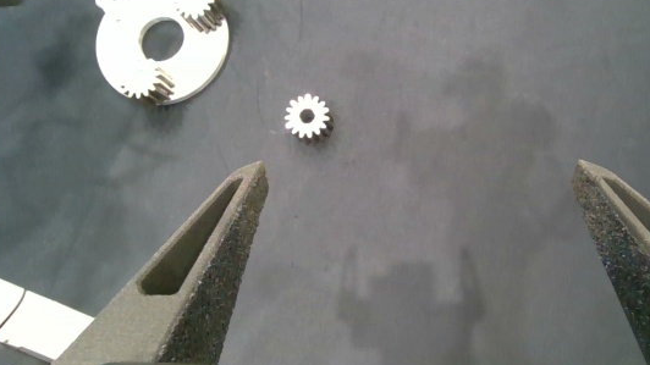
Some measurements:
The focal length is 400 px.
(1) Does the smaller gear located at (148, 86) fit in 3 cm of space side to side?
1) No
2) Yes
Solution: 1)
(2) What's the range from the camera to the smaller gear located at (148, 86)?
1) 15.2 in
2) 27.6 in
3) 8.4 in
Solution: 1)
